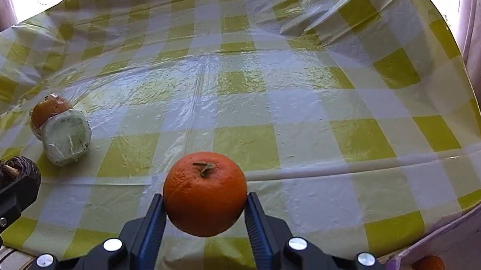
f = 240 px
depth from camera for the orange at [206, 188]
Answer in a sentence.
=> The camera depth at the orange at [206, 188] is 10.3 cm.
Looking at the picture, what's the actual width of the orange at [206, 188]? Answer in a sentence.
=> The true width of the orange at [206, 188] is 4.0 cm.
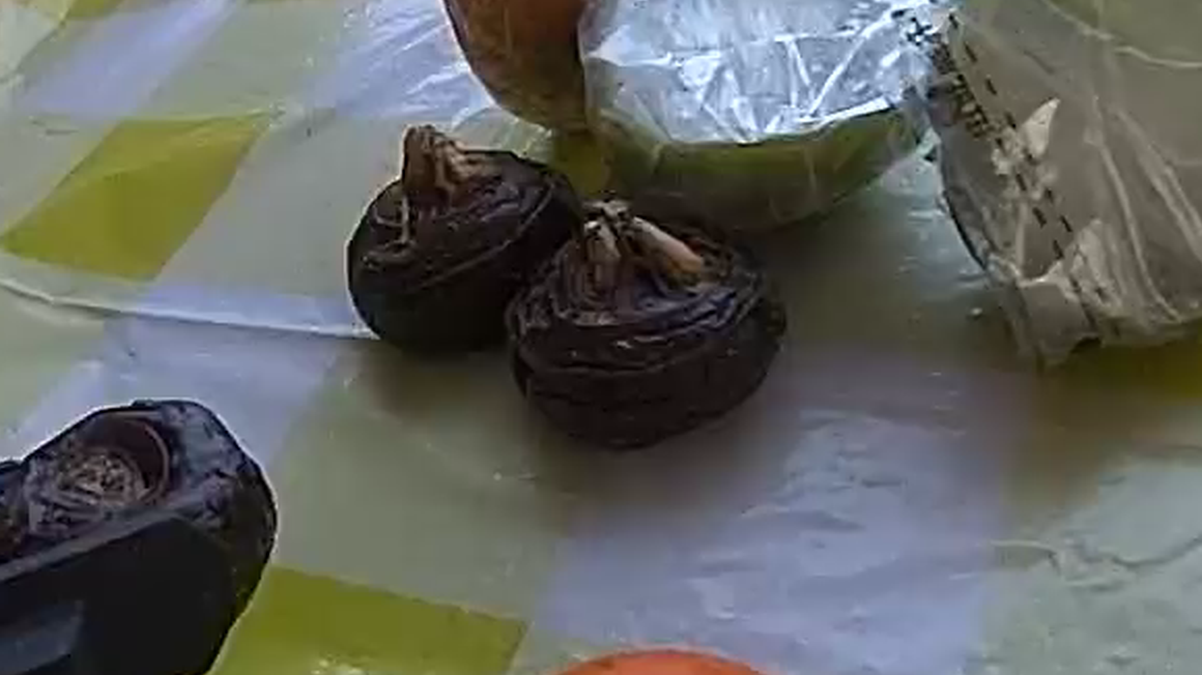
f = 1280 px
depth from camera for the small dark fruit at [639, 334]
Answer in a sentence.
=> The camera depth at the small dark fruit at [639, 334] is 17.4 cm.
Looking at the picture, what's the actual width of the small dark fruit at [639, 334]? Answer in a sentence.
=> The true width of the small dark fruit at [639, 334] is 3.6 cm.
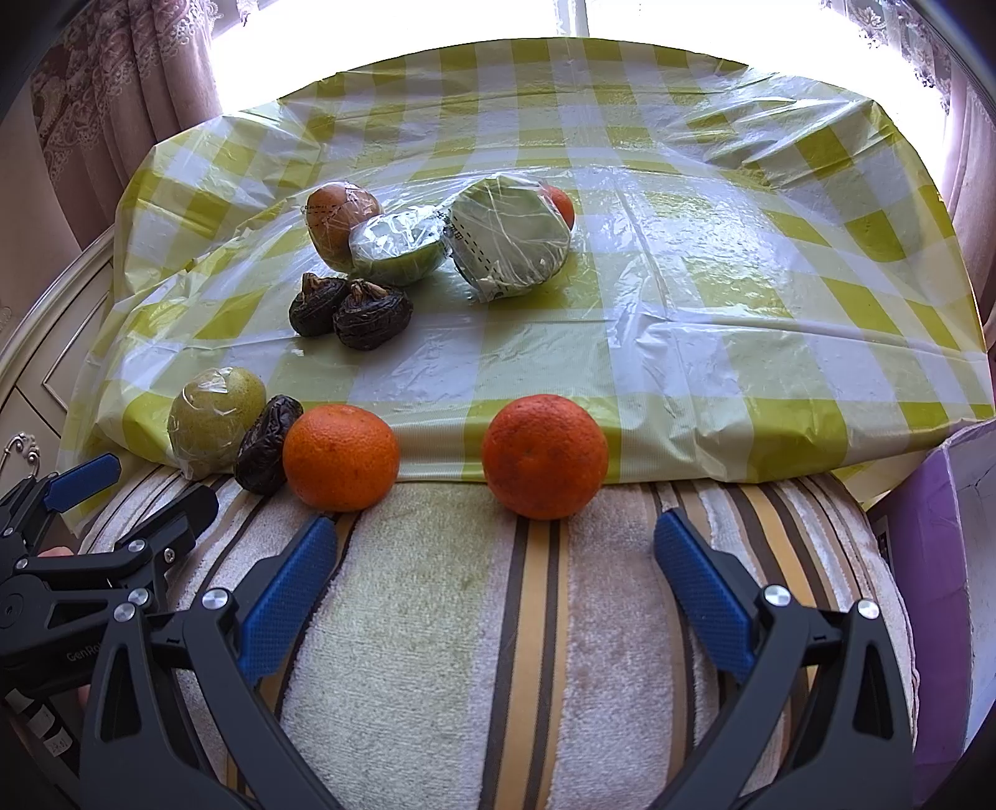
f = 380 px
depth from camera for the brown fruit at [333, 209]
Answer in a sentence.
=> The camera depth at the brown fruit at [333, 209] is 19.2 cm.
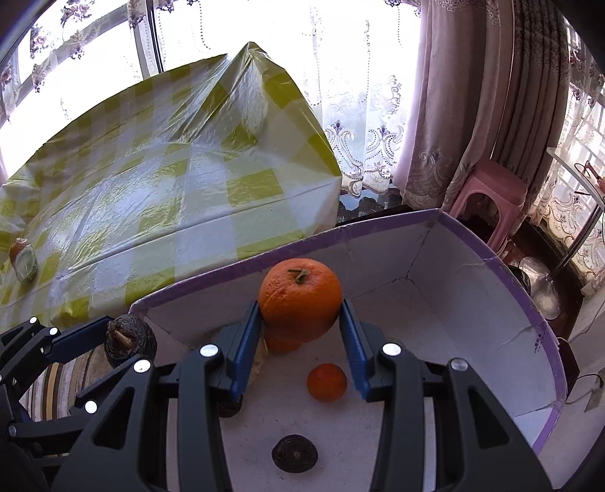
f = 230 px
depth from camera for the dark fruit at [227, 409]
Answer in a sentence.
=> The camera depth at the dark fruit at [227, 409] is 17.5 cm.
